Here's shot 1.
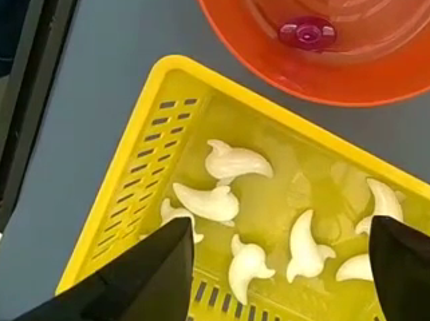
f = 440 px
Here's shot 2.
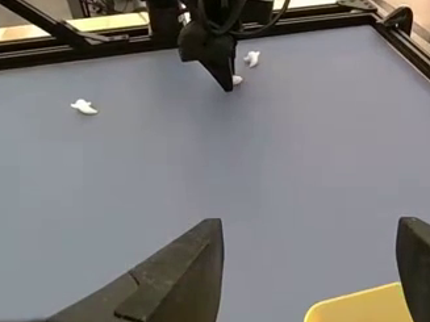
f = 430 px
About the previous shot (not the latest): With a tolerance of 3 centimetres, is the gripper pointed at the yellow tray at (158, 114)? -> no
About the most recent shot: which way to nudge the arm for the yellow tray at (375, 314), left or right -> right
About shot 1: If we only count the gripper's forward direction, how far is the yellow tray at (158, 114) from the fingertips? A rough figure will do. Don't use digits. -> six centimetres
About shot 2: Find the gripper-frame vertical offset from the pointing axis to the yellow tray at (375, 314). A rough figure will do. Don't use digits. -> down by fourteen centimetres
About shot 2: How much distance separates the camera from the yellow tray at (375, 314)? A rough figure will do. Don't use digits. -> twenty-nine centimetres
